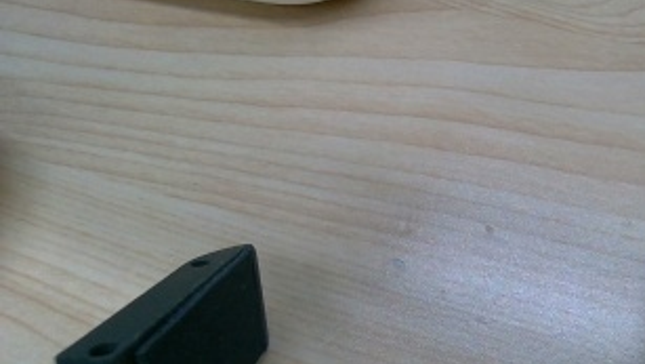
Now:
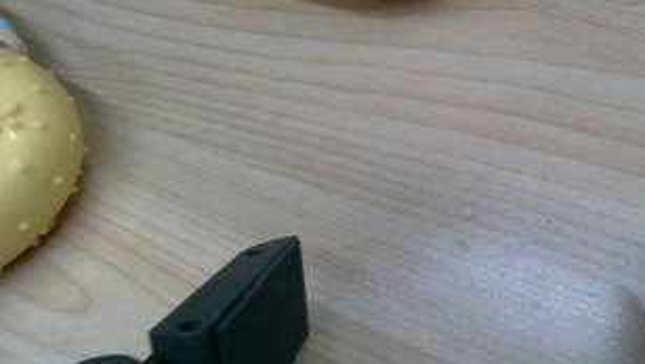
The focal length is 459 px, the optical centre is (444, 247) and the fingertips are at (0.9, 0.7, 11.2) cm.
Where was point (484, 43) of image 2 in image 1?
[413, 46]
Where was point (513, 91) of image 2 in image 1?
[445, 95]
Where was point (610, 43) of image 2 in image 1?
[543, 37]
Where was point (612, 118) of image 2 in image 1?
[549, 116]
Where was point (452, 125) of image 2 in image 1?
[383, 135]
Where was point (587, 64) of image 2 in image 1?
[520, 61]
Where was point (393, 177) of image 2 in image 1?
[323, 196]
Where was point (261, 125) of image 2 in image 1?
[178, 150]
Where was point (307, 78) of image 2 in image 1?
[228, 96]
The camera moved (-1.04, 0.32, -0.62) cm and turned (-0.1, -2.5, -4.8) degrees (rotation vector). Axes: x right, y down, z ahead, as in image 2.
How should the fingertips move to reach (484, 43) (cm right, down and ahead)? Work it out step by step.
Same point in image 1: (413, 46)
Lens distortion: small
Without the rotation = (413, 46) rotated by (0.1, 2.5, 4.8) degrees = (450, 44)
Parallax in x = 450 - 484 = -34 px
Pixels from centre = 450 - 444 = 6 px
Depth = (focal length × move right - pixels from centre × move ahead) / parallax = (459 × (-1.04) - 6 × (-0.62)) / (-34) = (-477.36 - (-3.72)) / (-34) = -473.64 / (-34) = 13.9 cm
Right of the camera = (x - centre x) × depth / focal length = (484 - 444) × 13.9 / 459 = 1.2 cm
Down from the camera = (y - centre y) × depth / focal length = (43 - 247) × 13.9 / 459 = -6.2 cm
Offset = (right, down, depth) - fingertips = (1.2, -6.2, 13.9) - (0.9, 0.7, 11.2) = (0.3, -6.9, 2.7) cm
Would closing now pinch that exact spot? no
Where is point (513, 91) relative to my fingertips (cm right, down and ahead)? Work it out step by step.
Same point in image 1: (445, 95)
Lens distortion: small
Without the rotation = (445, 95) rotated by (0.1, 2.5, 4.8) degrees = (478, 95)
Parallax in x = 478 - 513 = -35 px
Pixels from centre = 478 - 444 = 34 px
Depth = (focal length × move right - pixels from centre × move ahead) / parallax = (459 × (-1.04) - 34 × (-0.62)) / (-35) = (-477.36 - (-21.08)) / (-35) = -456.28 / (-35) = 13.0 cm
Right of the camera = (x - centre x) × depth / focal length = (513 - 444) × 13.0 / 459 = 2.0 cm
Down from the camera = (y - centre y) × depth / focal length = (91 - 247) × 13.0 / 459 = -4.4 cm
Offset = (right, down, depth) - fingertips = (2.0, -4.4, 13.0) - (0.9, 0.7, 11.2) = (1.1, -5.1, 1.8) cm
Would closing now pinch that exact spot? no
